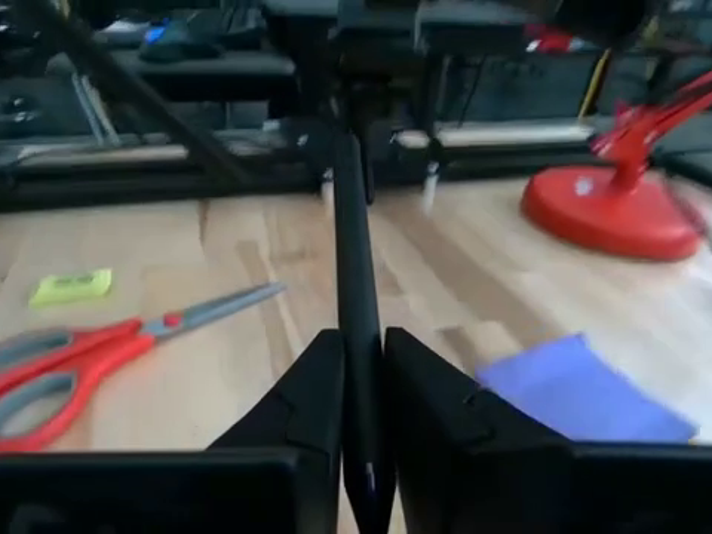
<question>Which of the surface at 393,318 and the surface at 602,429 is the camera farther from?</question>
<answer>The surface at 393,318.</answer>
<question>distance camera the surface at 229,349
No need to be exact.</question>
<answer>11 inches.</answer>
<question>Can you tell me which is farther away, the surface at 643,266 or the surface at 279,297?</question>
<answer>The surface at 643,266.</answer>
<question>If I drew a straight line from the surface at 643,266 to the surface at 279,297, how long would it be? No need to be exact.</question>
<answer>11 inches.</answer>
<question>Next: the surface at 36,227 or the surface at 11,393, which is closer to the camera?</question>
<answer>The surface at 11,393.</answer>
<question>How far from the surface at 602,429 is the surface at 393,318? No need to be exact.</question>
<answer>5 inches.</answer>
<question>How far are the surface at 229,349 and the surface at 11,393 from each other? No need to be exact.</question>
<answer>4 inches.</answer>
